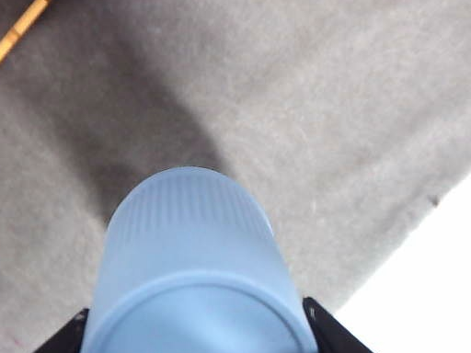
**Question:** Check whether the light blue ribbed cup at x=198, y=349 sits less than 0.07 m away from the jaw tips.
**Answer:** Yep.

